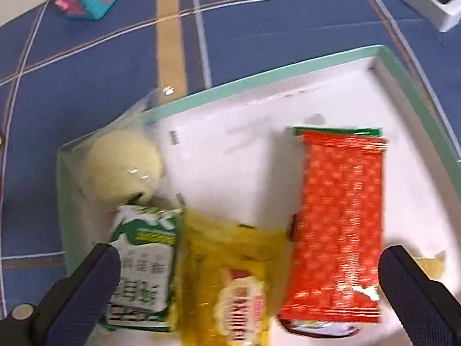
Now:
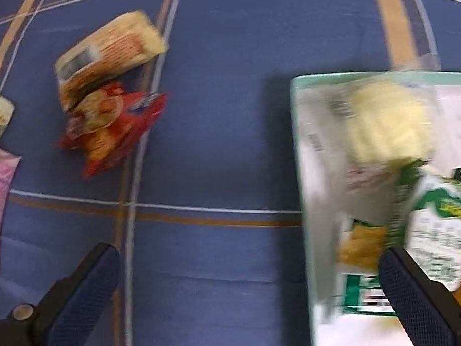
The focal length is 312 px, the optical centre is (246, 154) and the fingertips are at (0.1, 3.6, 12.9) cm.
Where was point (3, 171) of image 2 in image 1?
out of view
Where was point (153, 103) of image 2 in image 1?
out of view
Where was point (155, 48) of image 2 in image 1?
out of view
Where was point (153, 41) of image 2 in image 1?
out of view
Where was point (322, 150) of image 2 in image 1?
[85, 200]
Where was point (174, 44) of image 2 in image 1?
[12, 133]
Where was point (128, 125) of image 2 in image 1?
out of view
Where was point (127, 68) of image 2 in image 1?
out of view
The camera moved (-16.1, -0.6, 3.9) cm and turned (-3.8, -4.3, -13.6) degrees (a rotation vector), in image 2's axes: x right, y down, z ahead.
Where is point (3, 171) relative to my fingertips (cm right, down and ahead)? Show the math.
Match in image 1: out of view, so can't triangulate
Estimated depth: about 20.0 cm
Right of the camera: about -20.1 cm
Down from the camera: about 1.4 cm
Offset = (right, down, depth) - fingertips = (-20.1, 1.4, 20.0) - (0.1, 3.6, 12.9) = (-20.2, -2.2, 7.1) cm
Between the fingers? no
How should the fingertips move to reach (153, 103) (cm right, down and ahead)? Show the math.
Match in image 1: out of view, so can't triangulate
Estimated depth: about 19.1 cm
Right of the camera: about -5.9 cm
Down from the camera: about -3.3 cm
Offset = (right, down, depth) - fingertips = (-5.9, -3.3, 19.1) - (0.1, 3.6, 12.9) = (-6.0, -6.9, 6.2) cm
Between the fingers? no
